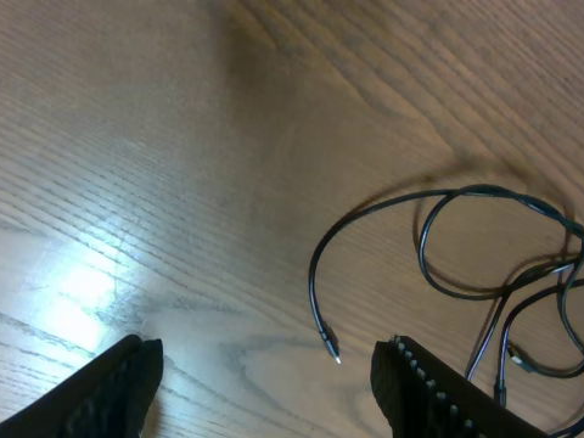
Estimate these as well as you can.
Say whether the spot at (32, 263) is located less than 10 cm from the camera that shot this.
no

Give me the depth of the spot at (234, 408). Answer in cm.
32.4 cm

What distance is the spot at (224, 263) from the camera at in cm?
29.3 cm

